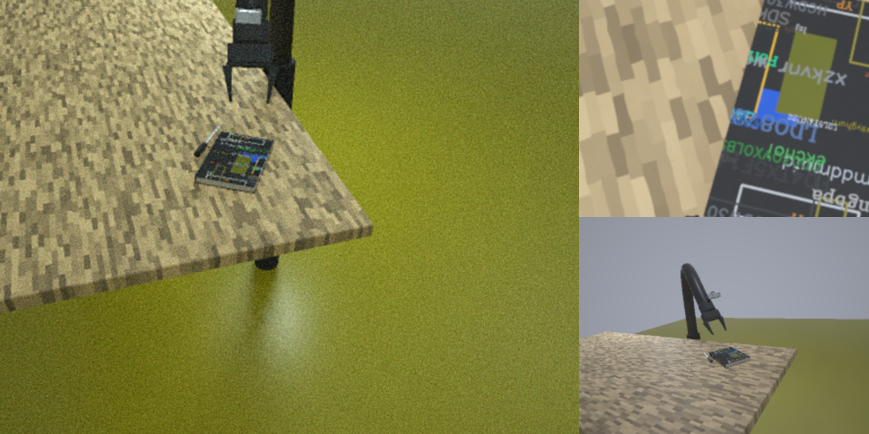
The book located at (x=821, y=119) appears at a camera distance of two hundred forty-six millimetres.
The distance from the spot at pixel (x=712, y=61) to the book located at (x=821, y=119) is ninety-five millimetres.
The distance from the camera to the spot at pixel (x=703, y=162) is two hundred sixty-nine millimetres.
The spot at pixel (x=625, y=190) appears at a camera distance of two hundred seventy-four millimetres.
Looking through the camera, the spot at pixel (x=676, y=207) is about two hundred sixty-four millimetres away.
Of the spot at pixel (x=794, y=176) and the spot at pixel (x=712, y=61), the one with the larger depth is the spot at pixel (x=712, y=61).
